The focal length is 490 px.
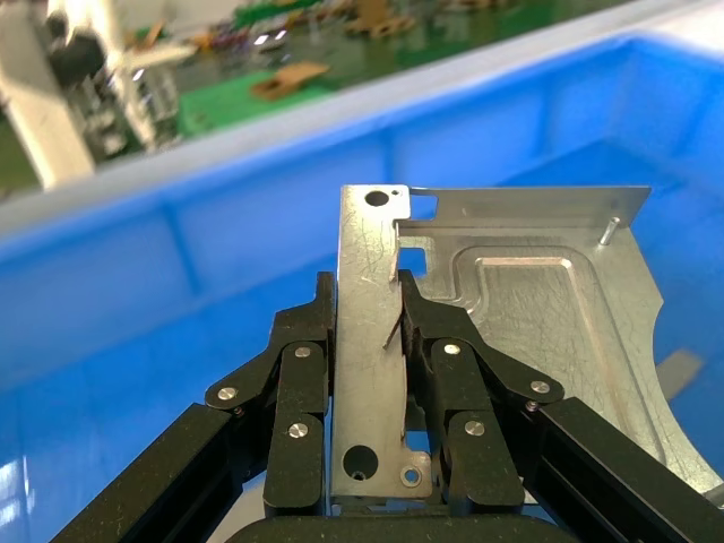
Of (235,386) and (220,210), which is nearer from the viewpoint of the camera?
(235,386)

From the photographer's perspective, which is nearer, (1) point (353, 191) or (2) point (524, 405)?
(2) point (524, 405)

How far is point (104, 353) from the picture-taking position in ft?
0.873

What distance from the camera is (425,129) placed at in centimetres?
30.0

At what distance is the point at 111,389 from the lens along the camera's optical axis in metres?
0.249

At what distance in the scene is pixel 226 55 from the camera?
10.207 ft

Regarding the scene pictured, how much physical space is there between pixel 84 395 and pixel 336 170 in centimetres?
18.3

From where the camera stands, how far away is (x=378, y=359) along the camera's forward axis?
0.142 meters

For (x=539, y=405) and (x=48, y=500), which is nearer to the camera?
(x=539, y=405)

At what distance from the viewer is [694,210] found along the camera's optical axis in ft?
1.082

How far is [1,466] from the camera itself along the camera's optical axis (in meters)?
0.220

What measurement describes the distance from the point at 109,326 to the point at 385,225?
0.588 ft

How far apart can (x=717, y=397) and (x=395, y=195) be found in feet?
0.606

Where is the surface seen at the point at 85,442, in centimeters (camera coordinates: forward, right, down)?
(22.8, -13.4, 8.3)

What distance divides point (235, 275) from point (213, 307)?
0.92 inches

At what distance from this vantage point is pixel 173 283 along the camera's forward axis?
27.0cm

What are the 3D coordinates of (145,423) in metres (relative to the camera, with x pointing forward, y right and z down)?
(0.235, -0.107, 0.075)

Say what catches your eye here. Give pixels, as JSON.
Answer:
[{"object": "scuffed silver plate", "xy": [519, 328]}]
